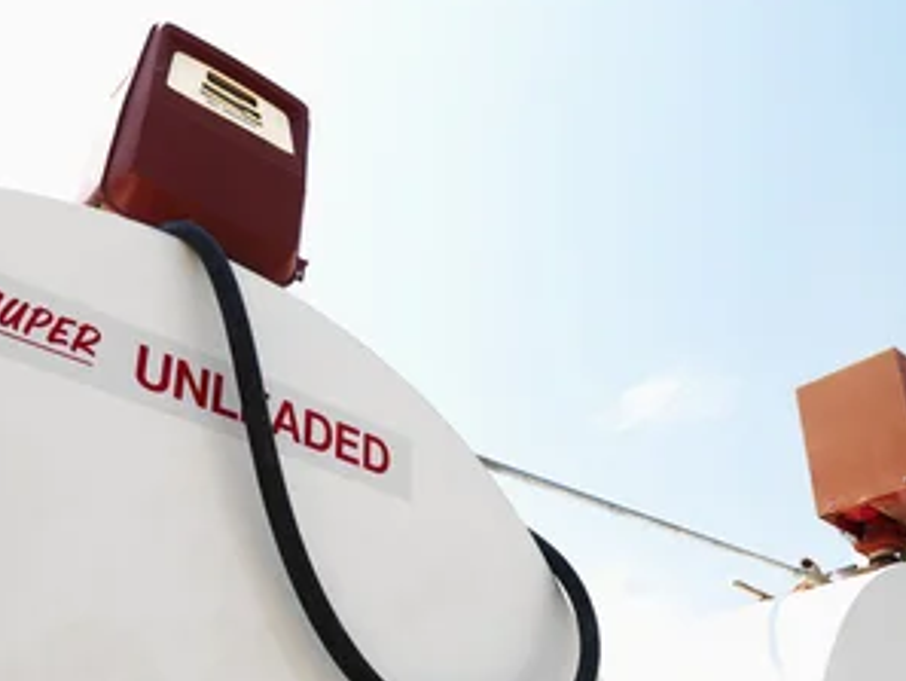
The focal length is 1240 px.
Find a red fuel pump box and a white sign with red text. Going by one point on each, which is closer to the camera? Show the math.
Red fuel pump box: pixel (212, 154), depth ≈ 150.6 cm
White sign with red text: pixel (151, 371), depth ≈ 126.6 cm
Comparison: 126.6 < 150.6
Answer: white sign with red text
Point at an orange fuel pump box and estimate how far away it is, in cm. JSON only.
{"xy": [892, 456], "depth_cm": 250.0}
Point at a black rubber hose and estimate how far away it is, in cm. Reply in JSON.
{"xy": [312, 581], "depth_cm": 119.0}
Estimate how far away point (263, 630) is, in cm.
121.5
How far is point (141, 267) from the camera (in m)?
1.322
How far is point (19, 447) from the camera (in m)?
1.140
